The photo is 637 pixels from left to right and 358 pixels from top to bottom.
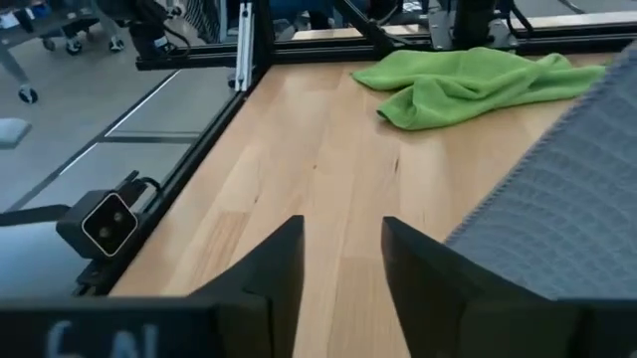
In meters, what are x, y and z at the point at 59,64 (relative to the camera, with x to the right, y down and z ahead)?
(-2.799, -1.254, 3.483)

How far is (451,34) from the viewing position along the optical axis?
1.769ft

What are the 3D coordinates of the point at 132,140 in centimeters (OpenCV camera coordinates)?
(-120.4, -25.4, 210.6)

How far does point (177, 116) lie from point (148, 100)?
0.481 meters

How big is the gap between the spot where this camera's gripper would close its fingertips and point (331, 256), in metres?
0.164

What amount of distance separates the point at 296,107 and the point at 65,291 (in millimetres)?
334

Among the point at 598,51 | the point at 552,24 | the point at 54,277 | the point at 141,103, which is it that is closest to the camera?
the point at 54,277

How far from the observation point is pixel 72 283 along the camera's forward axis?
275mm

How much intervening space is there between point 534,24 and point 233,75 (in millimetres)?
554

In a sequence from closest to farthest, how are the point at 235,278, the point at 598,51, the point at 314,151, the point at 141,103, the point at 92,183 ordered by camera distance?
the point at 235,278 → the point at 314,151 → the point at 598,51 → the point at 92,183 → the point at 141,103

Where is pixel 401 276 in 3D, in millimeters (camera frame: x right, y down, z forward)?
(24, 28, 93)

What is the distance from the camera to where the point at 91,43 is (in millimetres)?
3895

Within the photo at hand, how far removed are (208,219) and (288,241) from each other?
25.4 centimetres

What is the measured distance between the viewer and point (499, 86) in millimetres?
390

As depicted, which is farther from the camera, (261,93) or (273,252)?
(261,93)

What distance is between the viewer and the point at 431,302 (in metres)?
0.076

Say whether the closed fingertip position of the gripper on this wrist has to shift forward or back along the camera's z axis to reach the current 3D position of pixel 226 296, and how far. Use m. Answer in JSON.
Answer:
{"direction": "back", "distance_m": 0.050}

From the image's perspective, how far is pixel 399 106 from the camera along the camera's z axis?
1.330 feet

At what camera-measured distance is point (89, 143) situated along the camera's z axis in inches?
83.94

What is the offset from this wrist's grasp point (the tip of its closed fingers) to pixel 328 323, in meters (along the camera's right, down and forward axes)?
(-0.002, 0.081, 0.115)

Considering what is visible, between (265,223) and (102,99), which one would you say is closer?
(265,223)

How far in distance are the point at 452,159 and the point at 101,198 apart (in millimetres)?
333

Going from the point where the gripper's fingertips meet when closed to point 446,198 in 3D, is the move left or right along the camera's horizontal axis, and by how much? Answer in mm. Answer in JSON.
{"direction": "right", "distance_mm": 109}

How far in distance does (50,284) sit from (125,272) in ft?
0.216

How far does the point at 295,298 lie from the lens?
8.3 centimetres

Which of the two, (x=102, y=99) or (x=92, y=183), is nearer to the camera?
(x=92, y=183)

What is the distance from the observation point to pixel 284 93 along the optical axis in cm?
50.8
